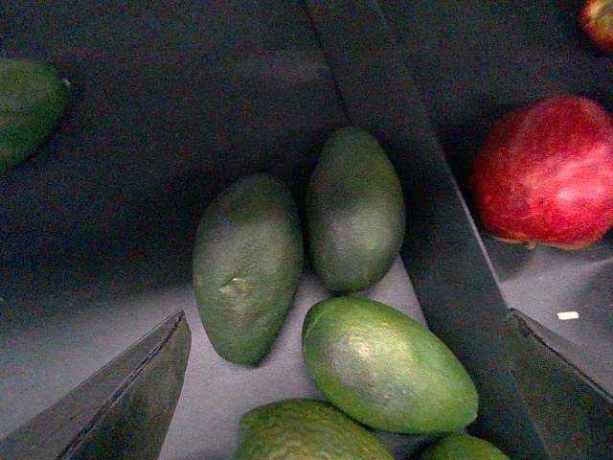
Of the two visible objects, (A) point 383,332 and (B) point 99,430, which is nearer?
(B) point 99,430

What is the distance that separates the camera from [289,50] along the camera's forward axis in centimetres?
28.5

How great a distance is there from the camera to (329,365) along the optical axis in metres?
0.18

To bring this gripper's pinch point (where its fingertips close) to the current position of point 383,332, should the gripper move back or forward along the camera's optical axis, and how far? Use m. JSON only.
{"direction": "forward", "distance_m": 0.075}

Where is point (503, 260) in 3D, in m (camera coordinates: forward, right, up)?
(0.237, 0.123, -0.016)

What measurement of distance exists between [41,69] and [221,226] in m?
0.16

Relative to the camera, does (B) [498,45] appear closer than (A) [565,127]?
No

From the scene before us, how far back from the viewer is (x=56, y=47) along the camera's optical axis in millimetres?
272

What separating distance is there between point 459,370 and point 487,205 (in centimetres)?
9.2

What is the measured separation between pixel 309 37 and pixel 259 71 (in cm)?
4.9

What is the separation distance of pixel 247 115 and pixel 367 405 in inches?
7.87

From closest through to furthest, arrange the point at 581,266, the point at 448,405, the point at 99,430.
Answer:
1. the point at 99,430
2. the point at 448,405
3. the point at 581,266

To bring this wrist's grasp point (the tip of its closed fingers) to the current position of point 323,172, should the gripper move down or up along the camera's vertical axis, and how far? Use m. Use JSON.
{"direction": "up", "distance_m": 0.058}

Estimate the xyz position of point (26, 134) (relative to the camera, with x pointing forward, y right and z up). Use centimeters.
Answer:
(22.1, -16.4, 5.9)

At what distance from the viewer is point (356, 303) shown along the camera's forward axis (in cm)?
19.0

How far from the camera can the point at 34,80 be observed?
22.2 centimetres

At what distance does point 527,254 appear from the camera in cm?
23.8

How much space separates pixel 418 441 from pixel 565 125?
180 mm

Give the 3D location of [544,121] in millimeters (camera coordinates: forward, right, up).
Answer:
(198, 124, 59)

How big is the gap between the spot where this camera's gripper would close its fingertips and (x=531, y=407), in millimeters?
49

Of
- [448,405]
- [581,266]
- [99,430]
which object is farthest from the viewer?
[581,266]

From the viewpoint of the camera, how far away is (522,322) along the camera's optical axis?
0.09m

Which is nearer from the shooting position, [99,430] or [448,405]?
[99,430]

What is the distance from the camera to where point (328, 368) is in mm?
176

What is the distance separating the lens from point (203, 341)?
8.48 inches

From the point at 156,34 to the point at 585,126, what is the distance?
285mm

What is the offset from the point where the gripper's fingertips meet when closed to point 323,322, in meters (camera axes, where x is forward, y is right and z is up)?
(0.085, 0.000, -0.020)
